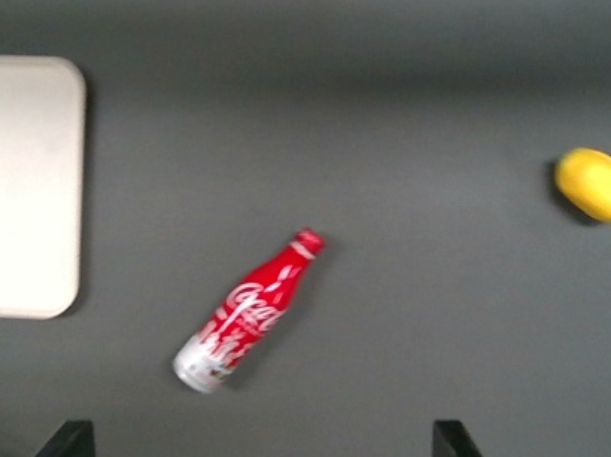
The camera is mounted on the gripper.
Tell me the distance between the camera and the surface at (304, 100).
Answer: 0.590 m
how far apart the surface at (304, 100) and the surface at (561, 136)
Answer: 0.262 m
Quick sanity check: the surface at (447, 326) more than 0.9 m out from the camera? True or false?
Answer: false
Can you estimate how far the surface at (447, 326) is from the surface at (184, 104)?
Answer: 0.355 m
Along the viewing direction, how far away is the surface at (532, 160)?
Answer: 0.586 m
